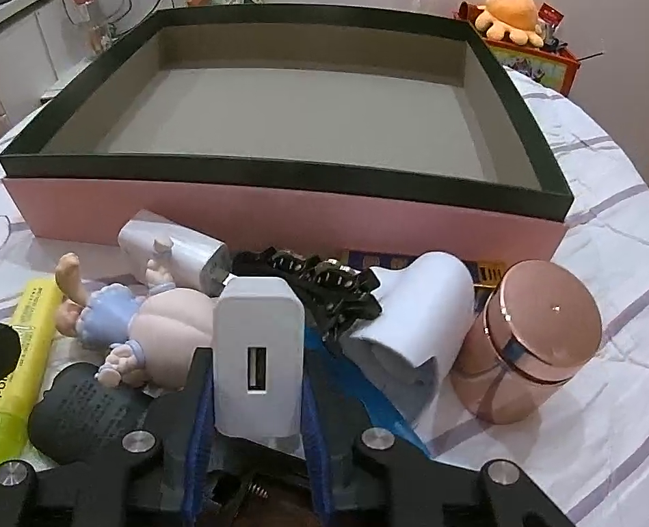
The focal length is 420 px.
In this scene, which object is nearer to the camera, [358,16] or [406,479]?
[406,479]

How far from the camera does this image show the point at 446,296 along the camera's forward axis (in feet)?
0.469

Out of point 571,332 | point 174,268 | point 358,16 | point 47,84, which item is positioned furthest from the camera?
point 47,84

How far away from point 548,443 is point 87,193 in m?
0.238

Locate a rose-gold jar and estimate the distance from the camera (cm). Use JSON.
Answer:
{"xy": [532, 335], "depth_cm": 12.6}

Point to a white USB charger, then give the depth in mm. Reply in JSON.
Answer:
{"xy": [258, 356], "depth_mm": 104}

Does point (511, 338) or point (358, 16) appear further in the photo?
point (358, 16)

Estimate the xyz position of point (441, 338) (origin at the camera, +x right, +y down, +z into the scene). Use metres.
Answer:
(0.040, 0.025, 0.137)

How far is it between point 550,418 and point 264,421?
4.99 inches

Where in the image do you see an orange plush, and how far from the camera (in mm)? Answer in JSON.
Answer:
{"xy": [508, 11], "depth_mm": 857}

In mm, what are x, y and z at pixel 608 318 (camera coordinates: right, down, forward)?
(155, 29, 188)

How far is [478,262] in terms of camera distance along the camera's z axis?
0.188 metres

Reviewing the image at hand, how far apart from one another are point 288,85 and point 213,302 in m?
0.228

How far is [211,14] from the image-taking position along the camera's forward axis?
31.8cm

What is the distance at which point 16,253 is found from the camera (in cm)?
19.6

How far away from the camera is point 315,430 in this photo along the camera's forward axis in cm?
8.5

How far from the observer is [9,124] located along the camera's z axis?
2.678 ft

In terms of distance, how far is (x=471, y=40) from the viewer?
0.992 feet

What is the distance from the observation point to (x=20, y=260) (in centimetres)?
19.4

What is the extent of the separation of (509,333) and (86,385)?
0.159 m
